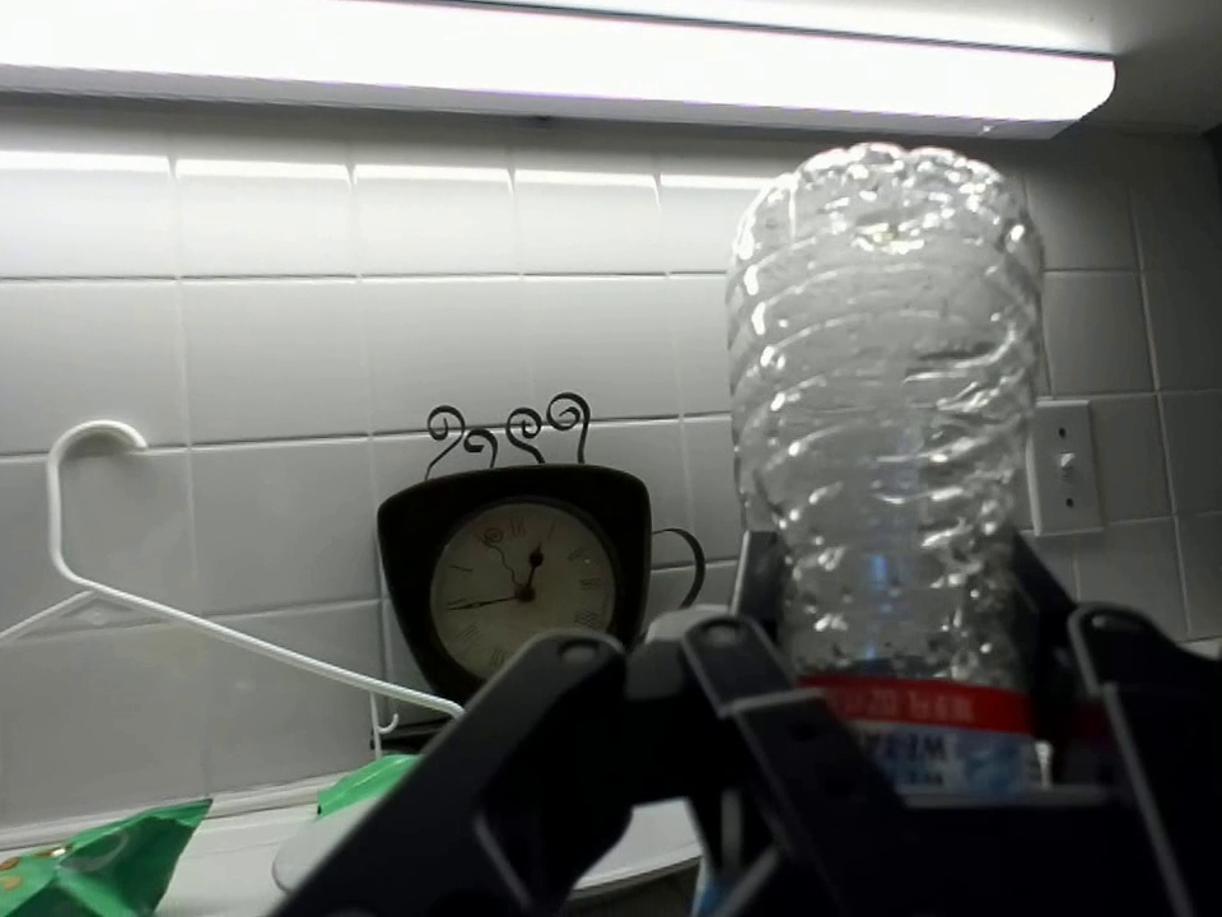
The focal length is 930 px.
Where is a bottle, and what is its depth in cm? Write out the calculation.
Pixel: (887, 250)
Edge pixels: (736, 466), (1020, 470)
Size in the image = sqrt((1020 - 736)^2 + (470 - 466)^2) = 284 px
Actual size: about 4.6 cm
Distance = focal length * actual size / size in the image = 930 * 4.6 / 284 = 15.1 cm
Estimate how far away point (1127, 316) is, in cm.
92.3
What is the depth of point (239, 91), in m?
0.641
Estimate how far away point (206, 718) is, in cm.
60.9
